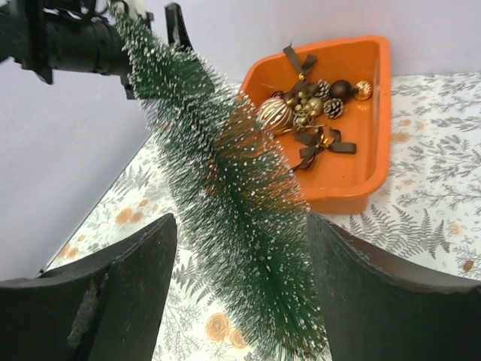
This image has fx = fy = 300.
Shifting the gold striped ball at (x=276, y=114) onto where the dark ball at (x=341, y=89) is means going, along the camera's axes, 0.13 metres to the right, 0.05 metres up and 0.01 metres forward.
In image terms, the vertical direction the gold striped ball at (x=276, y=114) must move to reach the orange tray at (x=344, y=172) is down.
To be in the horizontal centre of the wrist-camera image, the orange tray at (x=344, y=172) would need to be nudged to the left.
